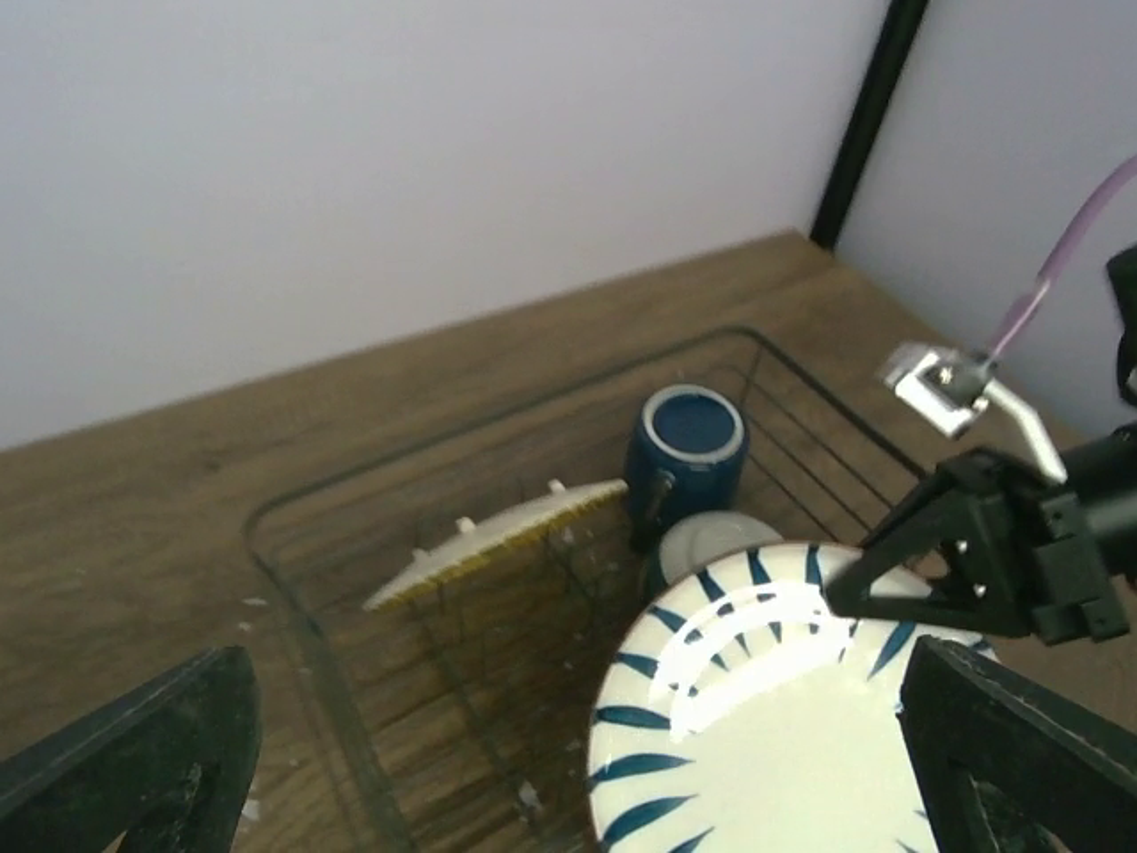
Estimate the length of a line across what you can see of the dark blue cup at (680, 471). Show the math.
True size ≈ 8.2 cm
Endpoints: (625, 457), (736, 485)
Size in pixels = √((736 − 625)² + (485 − 457)²) = 114 px
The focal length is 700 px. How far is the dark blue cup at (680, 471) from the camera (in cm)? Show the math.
Distance = focal length × true size ÷ size in pixels = 700 × 8.2 ÷ 114 = 50.4 cm
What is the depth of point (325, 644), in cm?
47.5
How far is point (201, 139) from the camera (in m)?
0.49
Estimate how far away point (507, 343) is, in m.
0.71
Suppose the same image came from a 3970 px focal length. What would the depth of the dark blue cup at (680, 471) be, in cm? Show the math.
Distance = focal length × true size ÷ size in pixels = 3970 × 8.2 ÷ 114 = 285.6 cm
